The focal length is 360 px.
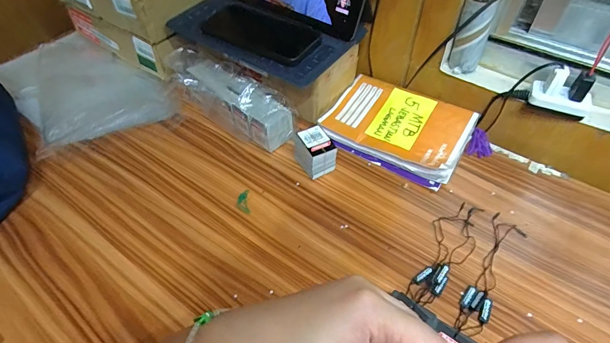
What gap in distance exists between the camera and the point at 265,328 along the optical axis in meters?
0.18

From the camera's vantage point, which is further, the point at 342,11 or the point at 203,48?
the point at 203,48

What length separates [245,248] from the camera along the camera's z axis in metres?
0.45

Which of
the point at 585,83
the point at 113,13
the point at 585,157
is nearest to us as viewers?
the point at 585,83

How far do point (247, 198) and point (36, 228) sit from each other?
0.27 metres

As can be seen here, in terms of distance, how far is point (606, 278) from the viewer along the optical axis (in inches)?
16.27

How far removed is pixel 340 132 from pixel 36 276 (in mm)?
430

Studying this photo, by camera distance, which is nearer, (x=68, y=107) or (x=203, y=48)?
(x=68, y=107)

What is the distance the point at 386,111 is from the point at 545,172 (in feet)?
0.79

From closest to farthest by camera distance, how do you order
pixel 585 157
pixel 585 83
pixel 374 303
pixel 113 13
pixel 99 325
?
pixel 374 303
pixel 99 325
pixel 585 83
pixel 585 157
pixel 113 13

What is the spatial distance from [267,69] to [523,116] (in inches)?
14.36

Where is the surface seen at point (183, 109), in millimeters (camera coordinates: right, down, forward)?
(-203, -104, 614)

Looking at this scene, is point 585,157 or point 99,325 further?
point 585,157

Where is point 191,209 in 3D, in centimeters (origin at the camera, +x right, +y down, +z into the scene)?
(-15.1, 5.1, 48.7)

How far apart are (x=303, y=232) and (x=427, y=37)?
33.8cm

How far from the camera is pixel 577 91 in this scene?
462mm

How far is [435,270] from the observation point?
16.15 inches

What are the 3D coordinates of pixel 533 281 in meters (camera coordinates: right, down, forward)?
(0.261, 0.126, 0.413)

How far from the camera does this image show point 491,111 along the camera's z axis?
538mm

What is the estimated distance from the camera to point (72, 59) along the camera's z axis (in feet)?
2.28

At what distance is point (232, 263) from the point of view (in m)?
0.44

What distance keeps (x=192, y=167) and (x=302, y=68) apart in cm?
21.0

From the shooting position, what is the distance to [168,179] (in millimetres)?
516
